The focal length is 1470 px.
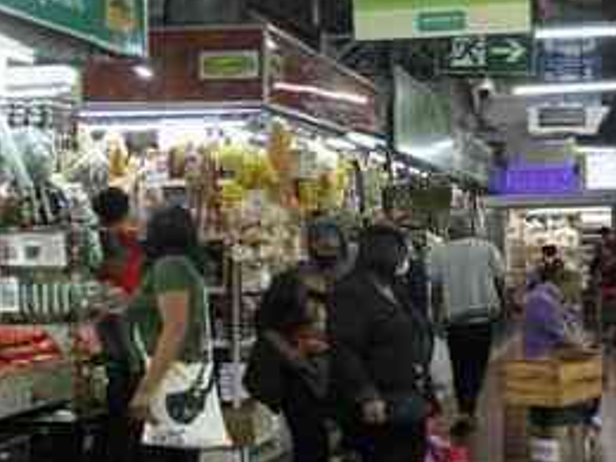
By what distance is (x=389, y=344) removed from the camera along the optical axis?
6948 mm

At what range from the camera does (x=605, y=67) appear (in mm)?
25482

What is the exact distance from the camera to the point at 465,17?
32.6 ft

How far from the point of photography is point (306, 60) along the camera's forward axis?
11.5m

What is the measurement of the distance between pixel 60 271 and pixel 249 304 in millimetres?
3161

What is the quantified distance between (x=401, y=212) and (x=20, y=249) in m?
9.00

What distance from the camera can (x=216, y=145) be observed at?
9571mm

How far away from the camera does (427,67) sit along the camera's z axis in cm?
2001

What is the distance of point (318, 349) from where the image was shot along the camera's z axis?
8.24 m

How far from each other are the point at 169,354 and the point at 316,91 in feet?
19.5

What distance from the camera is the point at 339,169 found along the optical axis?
487 inches

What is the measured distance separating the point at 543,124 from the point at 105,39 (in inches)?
702

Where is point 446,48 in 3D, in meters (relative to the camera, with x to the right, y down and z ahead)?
(1.72, -2.26, 18.21)

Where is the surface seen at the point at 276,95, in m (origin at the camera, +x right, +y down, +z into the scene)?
(-0.22, -0.93, 10.22)

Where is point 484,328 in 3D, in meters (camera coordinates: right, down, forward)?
(1.45, 0.80, 12.04)

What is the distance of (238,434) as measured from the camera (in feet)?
30.8

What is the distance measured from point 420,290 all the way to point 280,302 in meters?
4.35

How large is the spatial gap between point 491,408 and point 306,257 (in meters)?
4.03
